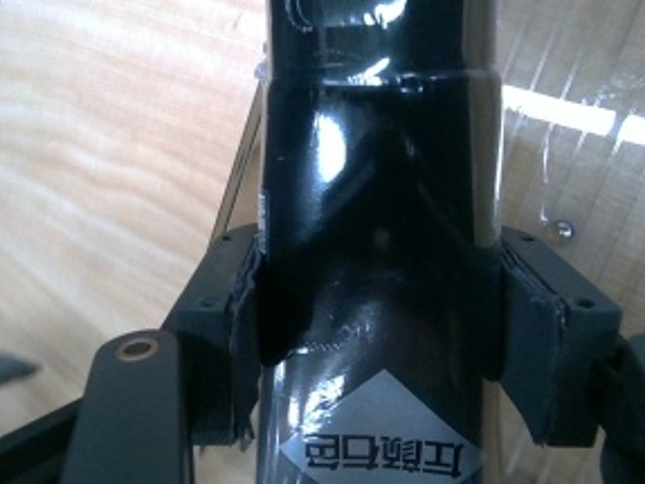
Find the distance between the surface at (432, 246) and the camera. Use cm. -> Around 7.8 cm.
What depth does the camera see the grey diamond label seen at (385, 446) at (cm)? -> The camera is 8.0 cm from the grey diamond label seen at (385, 446).
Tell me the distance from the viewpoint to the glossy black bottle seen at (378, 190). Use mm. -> 77 mm, roughly.
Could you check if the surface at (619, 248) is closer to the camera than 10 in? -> Yes
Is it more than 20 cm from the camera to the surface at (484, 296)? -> No
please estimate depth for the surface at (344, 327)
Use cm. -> Its depth is about 8.0 cm.
